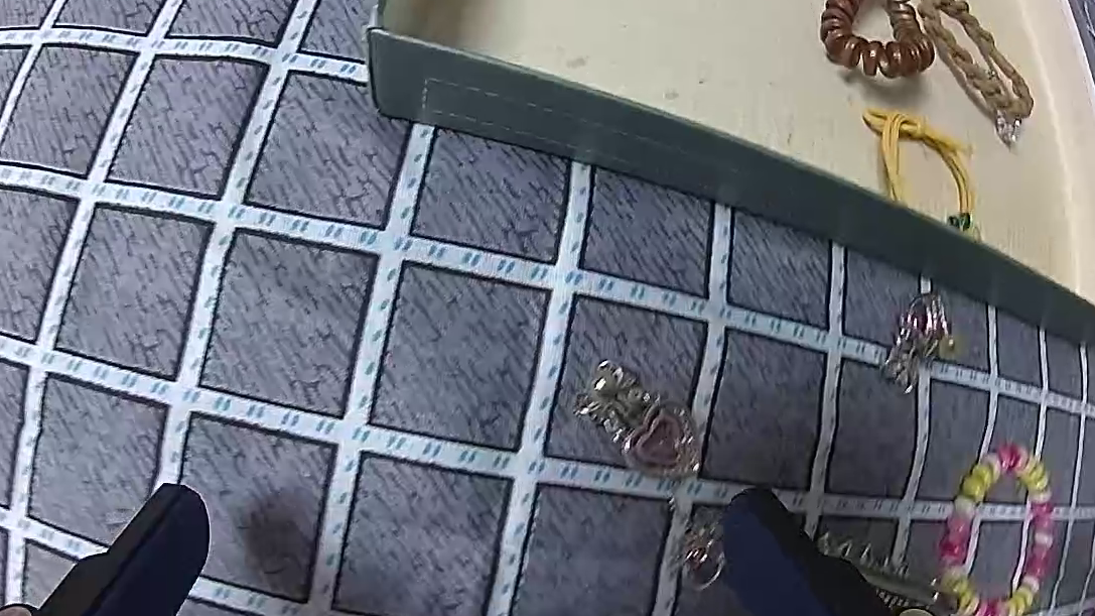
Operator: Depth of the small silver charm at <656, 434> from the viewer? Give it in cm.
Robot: 14.0 cm
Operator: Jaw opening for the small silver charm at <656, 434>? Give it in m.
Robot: 0.016 m
